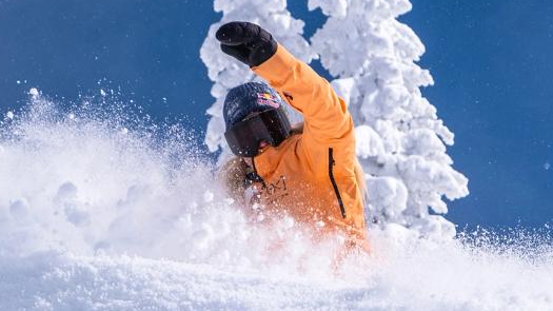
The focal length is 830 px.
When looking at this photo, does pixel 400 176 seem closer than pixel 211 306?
No

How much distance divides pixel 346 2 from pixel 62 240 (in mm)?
14900

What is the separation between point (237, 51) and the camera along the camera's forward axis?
19.7 ft

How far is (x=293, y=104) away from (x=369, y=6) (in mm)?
12687

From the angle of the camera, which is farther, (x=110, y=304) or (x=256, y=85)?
(x=256, y=85)

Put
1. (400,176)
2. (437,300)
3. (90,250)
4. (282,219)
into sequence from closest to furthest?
1. (437,300)
2. (90,250)
3. (282,219)
4. (400,176)

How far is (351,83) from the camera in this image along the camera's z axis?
18.2 metres

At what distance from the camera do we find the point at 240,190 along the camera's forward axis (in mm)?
7246

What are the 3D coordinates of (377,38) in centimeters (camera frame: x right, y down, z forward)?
(224, -257, 1844)

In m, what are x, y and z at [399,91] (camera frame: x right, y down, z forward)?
(2.73, -1.42, 18.39)

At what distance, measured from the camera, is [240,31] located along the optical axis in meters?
5.94

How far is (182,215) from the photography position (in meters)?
5.64

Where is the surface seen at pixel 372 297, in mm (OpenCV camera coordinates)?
(467, 691, 3980)

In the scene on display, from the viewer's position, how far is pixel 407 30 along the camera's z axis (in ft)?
63.6

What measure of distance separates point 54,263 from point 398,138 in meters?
14.7

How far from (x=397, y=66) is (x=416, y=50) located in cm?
101

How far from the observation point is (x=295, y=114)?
7.85 m

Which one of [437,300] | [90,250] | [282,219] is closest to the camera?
[437,300]

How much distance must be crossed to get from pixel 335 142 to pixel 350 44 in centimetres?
1198

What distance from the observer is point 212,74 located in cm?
1793

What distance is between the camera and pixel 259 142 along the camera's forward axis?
7225 millimetres

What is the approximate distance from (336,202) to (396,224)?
10508mm
